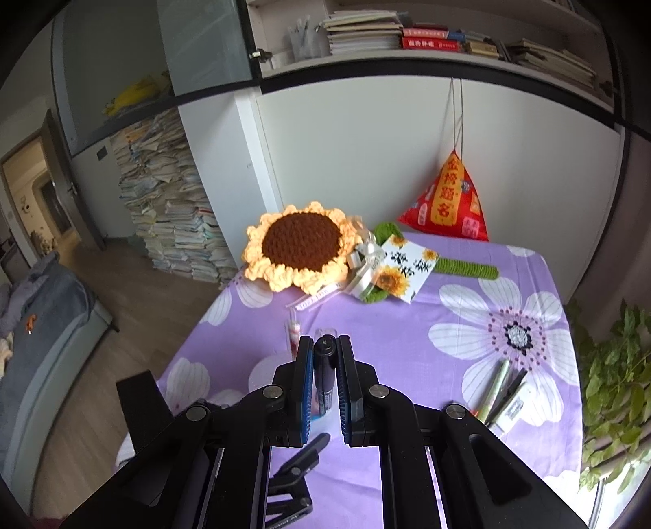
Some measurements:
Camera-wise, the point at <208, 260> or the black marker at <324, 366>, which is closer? the black marker at <324, 366>
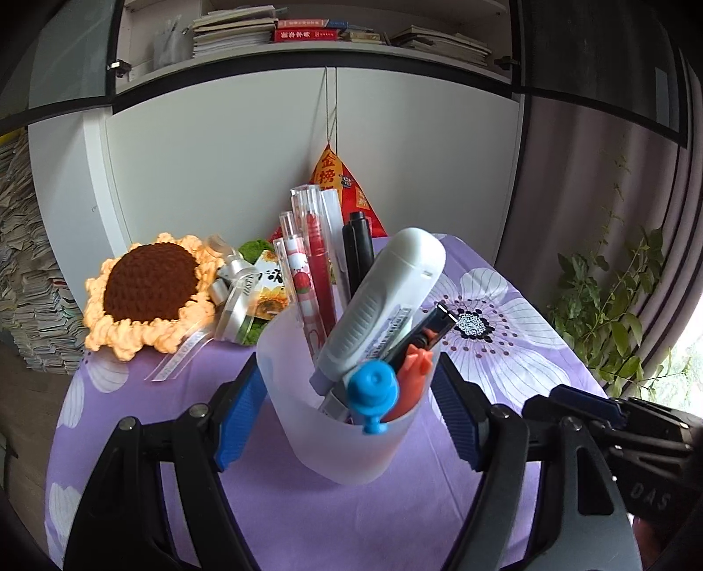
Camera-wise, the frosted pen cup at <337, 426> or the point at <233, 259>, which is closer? the frosted pen cup at <337, 426>
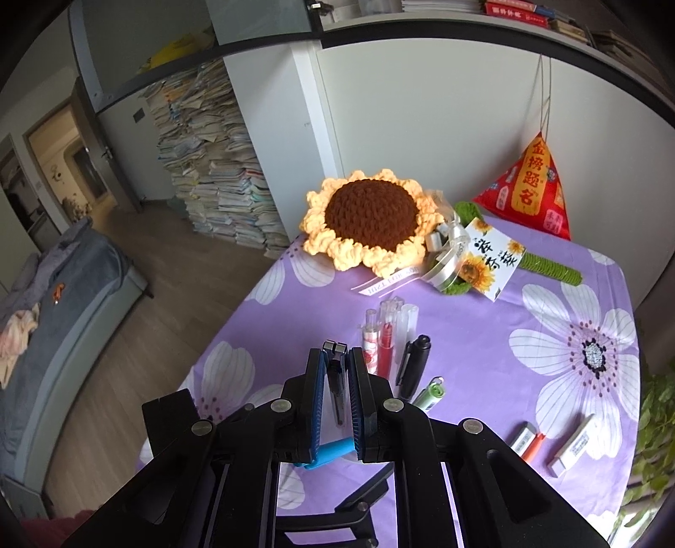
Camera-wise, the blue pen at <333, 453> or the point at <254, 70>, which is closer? the blue pen at <333, 453>
